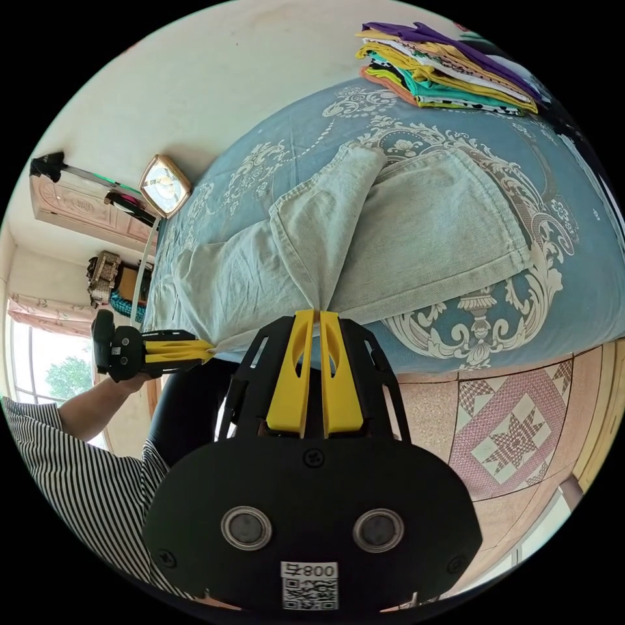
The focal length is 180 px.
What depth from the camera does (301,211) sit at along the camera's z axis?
10.98 inches

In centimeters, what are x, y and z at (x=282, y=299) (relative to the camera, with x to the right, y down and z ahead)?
(-5.4, -2.9, 30.6)

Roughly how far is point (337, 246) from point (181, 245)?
2.851 ft

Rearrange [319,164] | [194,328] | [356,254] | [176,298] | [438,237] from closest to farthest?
[438,237]
[356,254]
[319,164]
[194,328]
[176,298]

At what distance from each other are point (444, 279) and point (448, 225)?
0.080 meters

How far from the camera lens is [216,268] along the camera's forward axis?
41.9 cm

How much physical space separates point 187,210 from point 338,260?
109.4 centimetres

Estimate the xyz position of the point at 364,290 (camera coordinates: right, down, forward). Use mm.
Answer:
(69, -37, 240)

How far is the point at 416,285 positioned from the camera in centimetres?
20.4

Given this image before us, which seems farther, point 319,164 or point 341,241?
point 319,164

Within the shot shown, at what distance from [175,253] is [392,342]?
1.038m

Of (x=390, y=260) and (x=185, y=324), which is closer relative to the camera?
(x=390, y=260)

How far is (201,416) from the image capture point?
44.1cm

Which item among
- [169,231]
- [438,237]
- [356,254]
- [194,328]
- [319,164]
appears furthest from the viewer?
[169,231]

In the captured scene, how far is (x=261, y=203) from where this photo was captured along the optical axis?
1.359 ft

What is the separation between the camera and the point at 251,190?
0.458 meters

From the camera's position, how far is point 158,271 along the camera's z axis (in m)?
0.893

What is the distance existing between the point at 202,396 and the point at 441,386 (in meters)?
0.969

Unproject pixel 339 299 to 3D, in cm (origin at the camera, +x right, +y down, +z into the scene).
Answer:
(3.6, -2.5, 25.6)

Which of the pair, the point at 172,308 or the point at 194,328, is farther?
the point at 172,308

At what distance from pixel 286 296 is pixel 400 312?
0.181 meters

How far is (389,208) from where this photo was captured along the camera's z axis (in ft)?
0.772

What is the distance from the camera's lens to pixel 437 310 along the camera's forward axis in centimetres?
19.4
